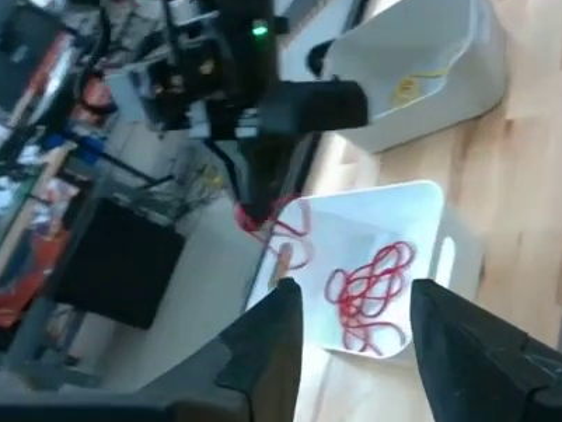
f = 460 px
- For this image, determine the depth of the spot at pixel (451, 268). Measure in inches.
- Roughly 13.0 inches from the viewpoint.
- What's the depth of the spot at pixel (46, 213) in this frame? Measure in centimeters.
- About 257.0 centimeters from the camera.
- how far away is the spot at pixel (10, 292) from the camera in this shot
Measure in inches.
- The camera is 93.9 inches from the spot at pixel (10, 292).
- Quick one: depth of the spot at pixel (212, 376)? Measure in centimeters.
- 6.3 centimeters, roughly.
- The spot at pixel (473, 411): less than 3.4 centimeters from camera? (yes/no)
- no
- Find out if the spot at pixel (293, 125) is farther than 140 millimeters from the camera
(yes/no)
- yes
